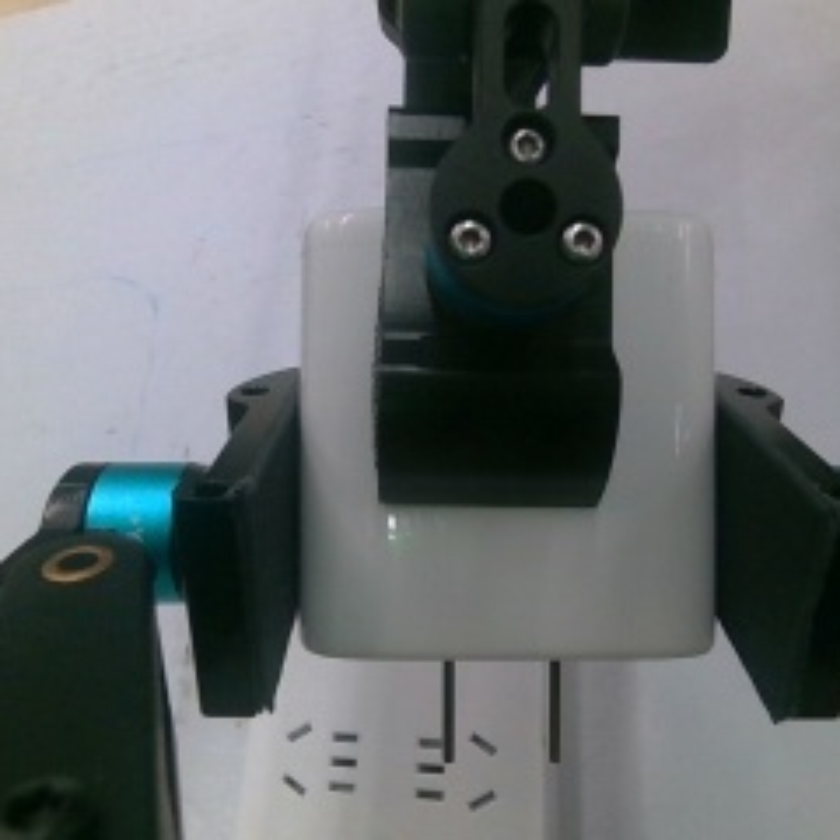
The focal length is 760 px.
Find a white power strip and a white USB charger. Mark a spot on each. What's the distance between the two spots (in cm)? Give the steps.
White power strip: pixel (369, 778), depth ≈ 20.7 cm
White USB charger: pixel (386, 593), depth ≈ 9.0 cm
Difference in the image plane ≈ 7.8 cm
Depth difference = 20.7 - 9.0 = 11.7 cm
Distance = sqrt(difference in the image plane^2 + depth difference^2) = sqrt(7.8^2 + 11.7^2) = 14.1 cm
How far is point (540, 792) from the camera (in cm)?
19.5
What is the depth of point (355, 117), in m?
0.337
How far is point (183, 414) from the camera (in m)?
0.304
